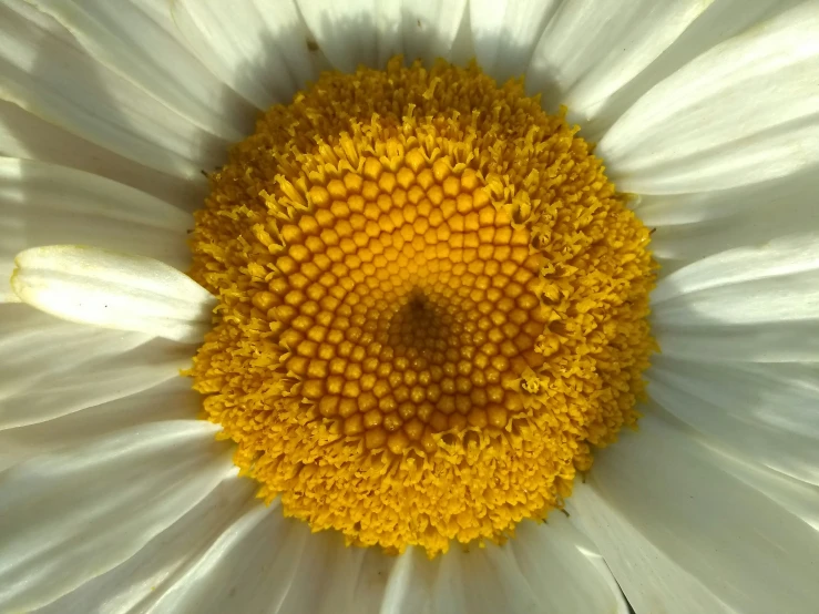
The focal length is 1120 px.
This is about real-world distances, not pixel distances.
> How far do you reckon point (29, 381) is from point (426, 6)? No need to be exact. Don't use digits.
three centimetres
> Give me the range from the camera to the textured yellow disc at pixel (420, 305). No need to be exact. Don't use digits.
six centimetres
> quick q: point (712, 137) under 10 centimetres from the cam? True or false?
true
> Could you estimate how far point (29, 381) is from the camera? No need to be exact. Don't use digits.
six centimetres
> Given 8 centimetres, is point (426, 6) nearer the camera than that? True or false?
true
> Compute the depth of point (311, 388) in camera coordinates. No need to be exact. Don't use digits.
six centimetres
